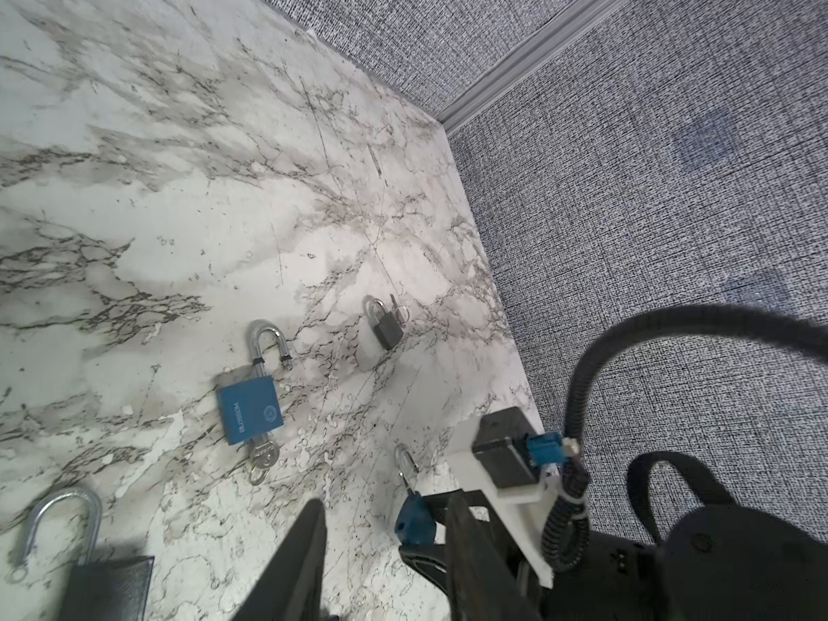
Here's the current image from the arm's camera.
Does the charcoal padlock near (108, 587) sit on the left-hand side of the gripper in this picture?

Yep.

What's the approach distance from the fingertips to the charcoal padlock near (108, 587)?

Approximately 2.9cm.

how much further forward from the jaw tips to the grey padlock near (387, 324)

Approximately 26.4cm.

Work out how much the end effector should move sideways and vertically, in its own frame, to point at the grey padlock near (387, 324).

Right 0.9cm, then down 8.3cm.

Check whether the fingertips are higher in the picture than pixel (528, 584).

Yep.

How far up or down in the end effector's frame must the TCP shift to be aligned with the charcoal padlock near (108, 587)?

Down 8.3cm.

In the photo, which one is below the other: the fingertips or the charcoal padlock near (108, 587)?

The charcoal padlock near (108, 587).

